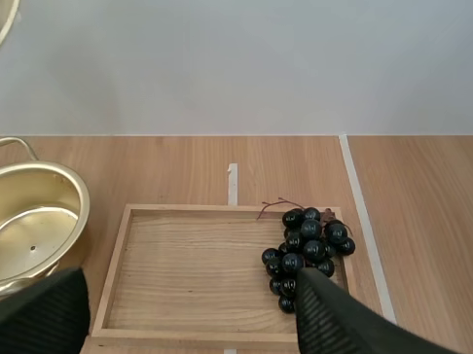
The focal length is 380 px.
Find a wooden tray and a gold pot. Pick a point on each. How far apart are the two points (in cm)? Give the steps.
Wooden tray: pixel (187, 284), depth ≈ 41.1 cm
Gold pot: pixel (1, 233), depth ≈ 44.9 cm
Offset in the image plane ≈ 23.3 cm
Depth offset = 44.9 - 41.1 = 3.8 cm
Straight-line distance = √(offset in the image plane² + depth offset²) = √(23.3² + 3.8²) = 23.6 cm
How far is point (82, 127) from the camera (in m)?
0.571
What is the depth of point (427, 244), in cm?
44.8
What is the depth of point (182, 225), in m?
0.460
